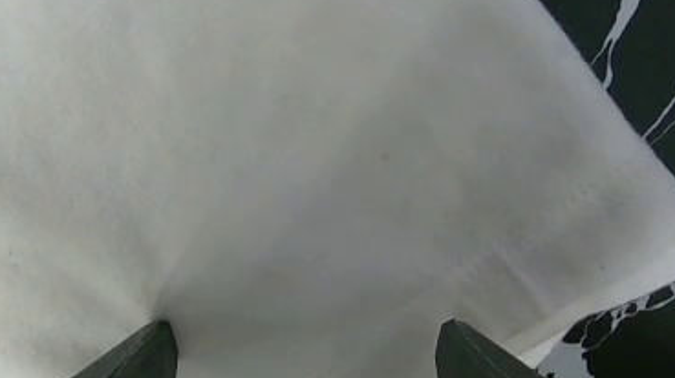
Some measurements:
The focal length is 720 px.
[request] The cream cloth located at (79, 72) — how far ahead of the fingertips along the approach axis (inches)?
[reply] 0.8
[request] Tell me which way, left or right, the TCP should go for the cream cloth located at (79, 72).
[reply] left
